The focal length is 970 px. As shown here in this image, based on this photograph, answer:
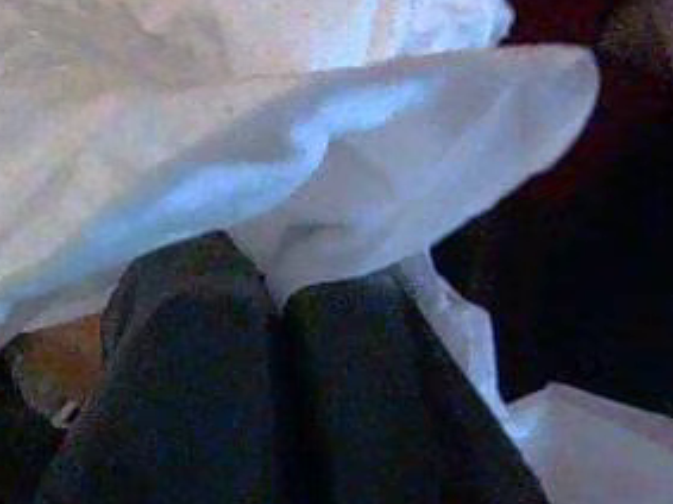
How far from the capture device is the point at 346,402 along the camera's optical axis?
6.6 centimetres

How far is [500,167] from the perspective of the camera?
0.082 metres

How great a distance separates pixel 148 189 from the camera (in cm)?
7.7

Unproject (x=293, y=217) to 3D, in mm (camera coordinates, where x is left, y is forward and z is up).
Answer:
(4, 79, 3)

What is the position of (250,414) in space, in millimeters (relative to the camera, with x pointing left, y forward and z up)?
(6, 63, -11)

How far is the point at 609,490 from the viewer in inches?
4.31

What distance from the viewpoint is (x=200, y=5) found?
99mm

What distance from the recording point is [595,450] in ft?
0.367

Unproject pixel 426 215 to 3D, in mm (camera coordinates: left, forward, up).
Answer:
(-7, 81, 3)

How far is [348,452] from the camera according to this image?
6.3 cm

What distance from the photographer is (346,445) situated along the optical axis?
0.064m

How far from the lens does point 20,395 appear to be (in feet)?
1.500
